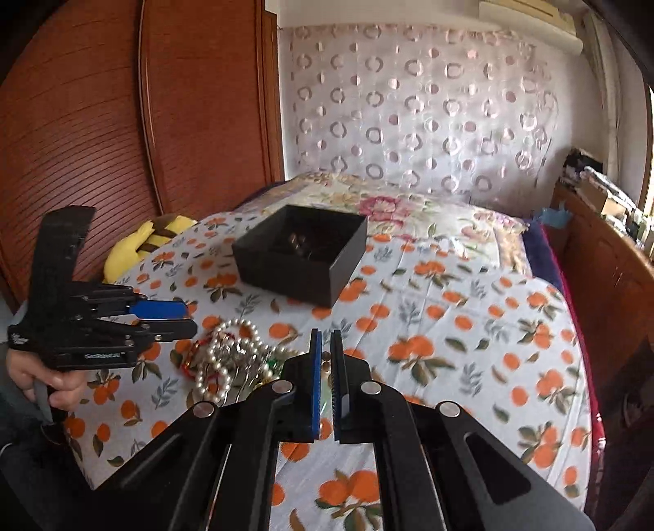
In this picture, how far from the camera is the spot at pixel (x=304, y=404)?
7.6 cm or so.
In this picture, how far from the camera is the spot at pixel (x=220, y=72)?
79.2 cm or so.
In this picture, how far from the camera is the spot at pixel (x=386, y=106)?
164.8 cm or so.
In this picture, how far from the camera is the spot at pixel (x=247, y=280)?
30.4 cm or so.
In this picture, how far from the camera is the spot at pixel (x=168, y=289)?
30.7 cm or so.
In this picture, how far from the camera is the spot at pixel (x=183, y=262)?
36.2 cm or so.
